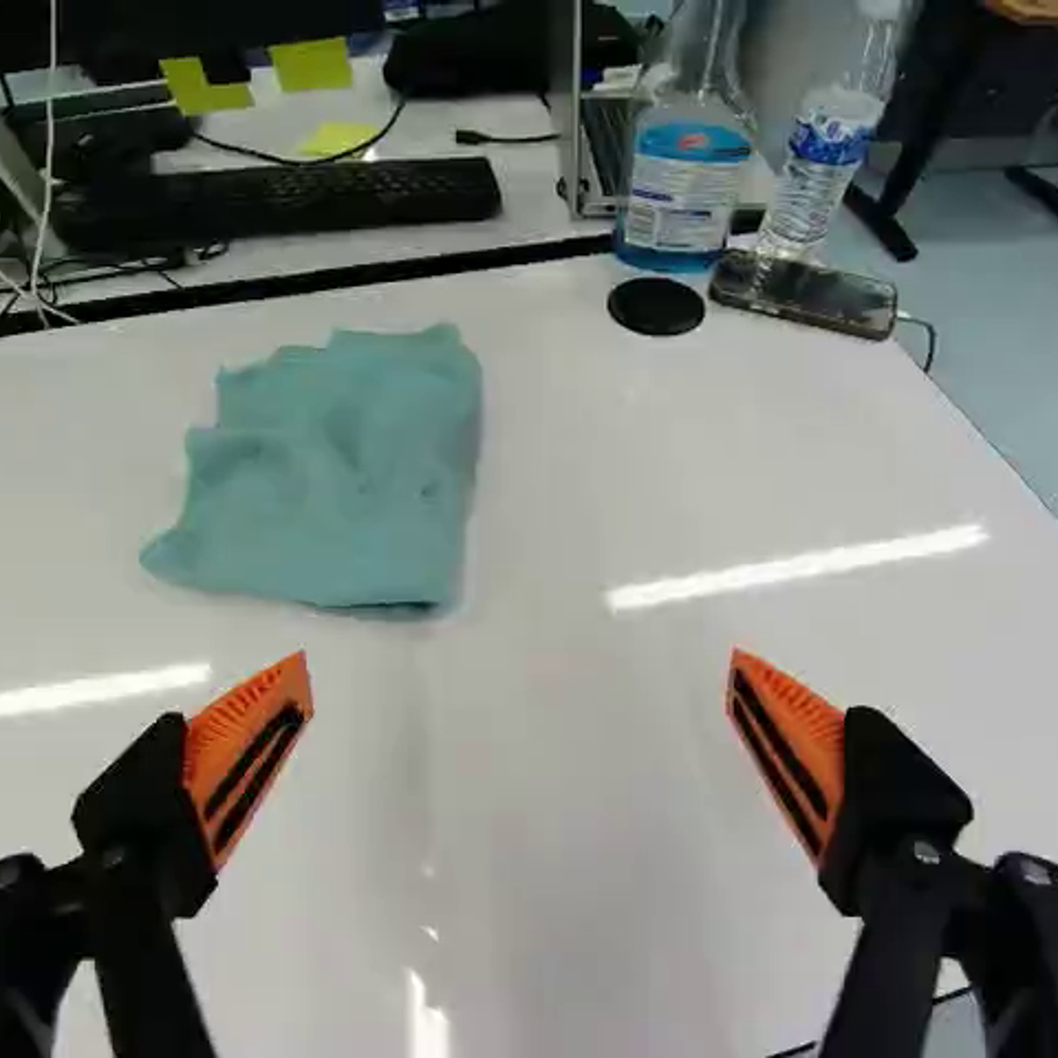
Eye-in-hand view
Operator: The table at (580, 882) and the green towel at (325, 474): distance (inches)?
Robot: 11.1
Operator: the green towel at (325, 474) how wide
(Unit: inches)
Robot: 7.9
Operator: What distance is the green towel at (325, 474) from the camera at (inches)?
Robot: 13.9
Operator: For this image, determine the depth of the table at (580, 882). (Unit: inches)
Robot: 9.7
